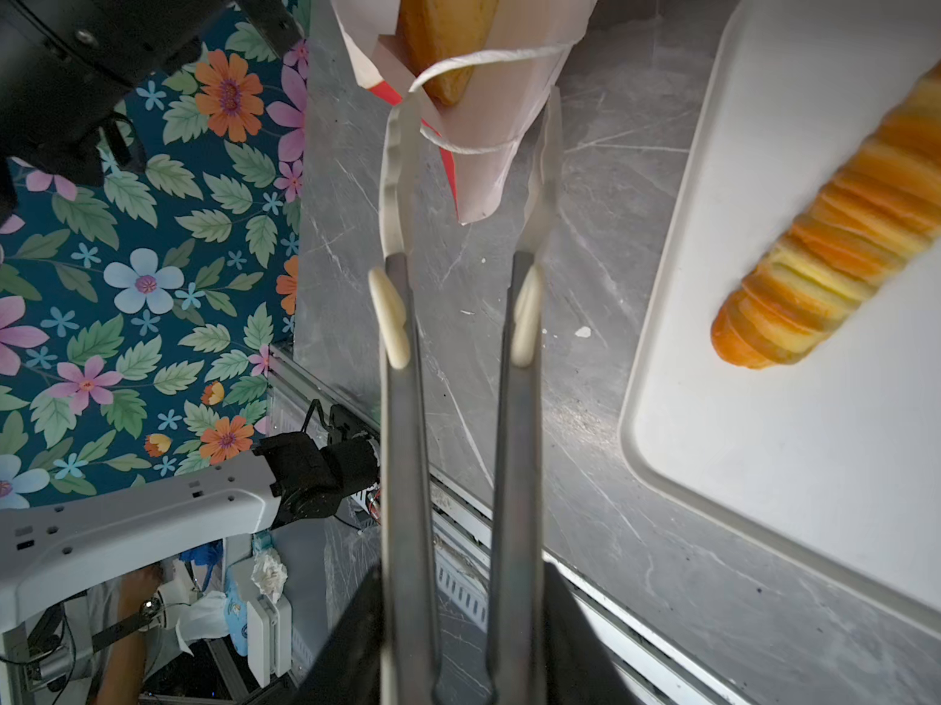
From the current fingertip position, the golden toy bread located at (x=920, y=172) is reached by moving 21 centimeters right, 7 centimeters up and 13 centimeters forward.
The left-right offset of the tray located at (x=843, y=455) with respect to the end effector is 22 centimeters right.
Counting only the direction the gripper points, the tray located at (x=843, y=455) is ahead of the jaw tips by 12 centimeters.
